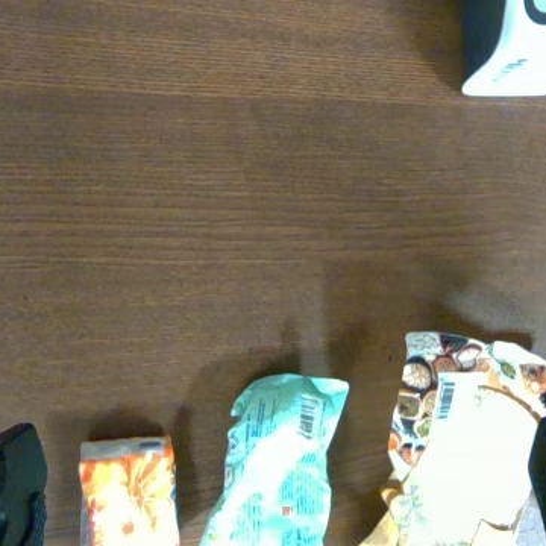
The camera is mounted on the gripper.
- Would a 60 millimeters advance of the TCP along its approach vector fall short of the pale teal packet at (270, 510)? (yes/no)
- Yes.
- Operator question: is the pale teal packet at (270, 510) to the gripper's left in this view? (yes/no)
- Yes.
- If I wanted my jaws lined up with the white barcode label at (311, 404), how far would I slide sideways? I need it in mm. Use a full sentence.
- Measured sideways from the fingers, the position of the white barcode label at (311, 404) is 12 millimeters right.
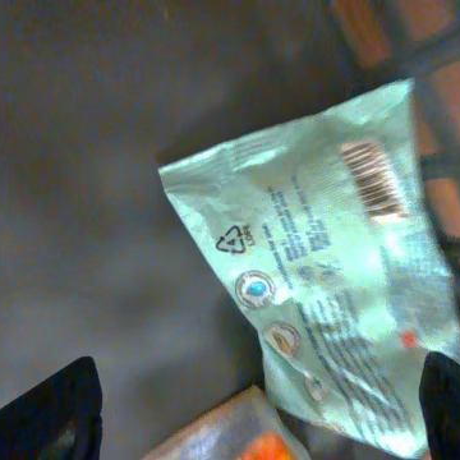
- Would a 22 millimeters advance of the TCP along its approach vector fall short of the pale teal packet at (297, 197)? (yes/no)
- Yes.
- Operator question: is the pale teal packet at (297, 197) to the gripper's left in this view? (yes/no)
- No.
- If I wanted my jaws lined up with the white barcode label at (362, 153), how far would I slide sideways? I need it in mm. Use a full sentence.
- Measured sideways from the fingers, the position of the white barcode label at (362, 153) is 32 millimeters right.
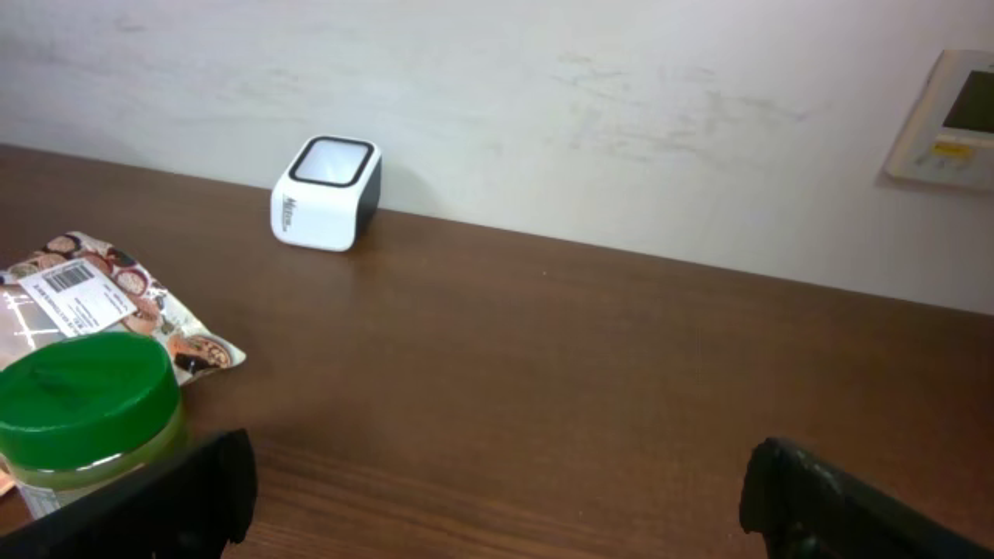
- Would a 40 millimeters advance of the TCP along its approach vector fall short of the ribbed green lid at (90, 390)? (yes/no)
- Yes.
- Operator question: is the white barcode label at (78, 295) to the gripper's left in this view? (yes/no)
- Yes.
- If I wanted my jaws lined up with the ribbed green lid at (90, 390), how far would I slide sideways? I need it in mm. Use a full sentence.
- Measured sideways from the fingers, the position of the ribbed green lid at (90, 390) is 175 millimeters left.
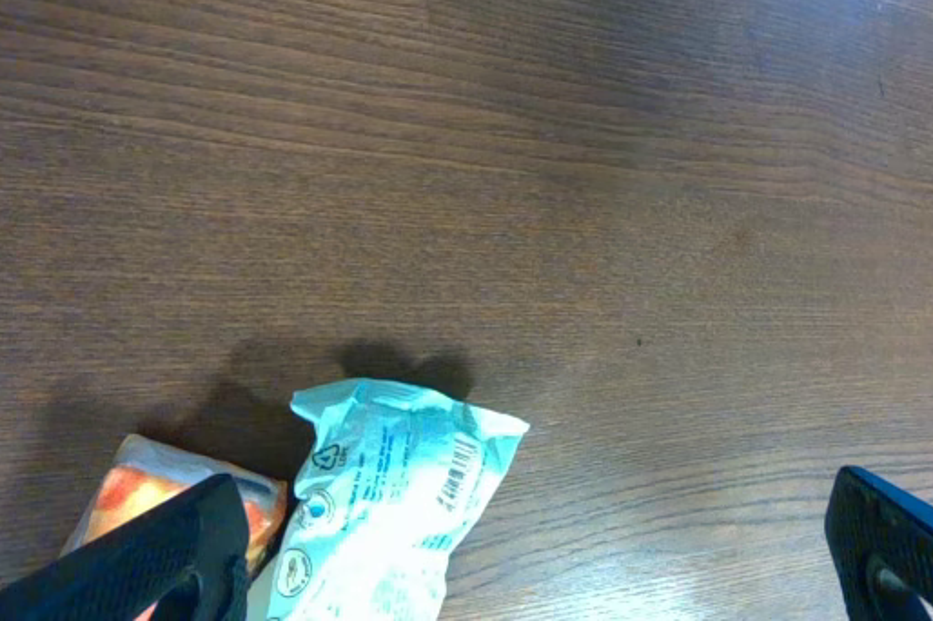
- Would a 49 millimeters advance of the TCP along its approach vector fall short of the barcode at (463, 449)? (yes/no)
- Yes.
- Operator question: is the barcode at (463, 449) to the gripper's left in this view? (yes/no)
- Yes.
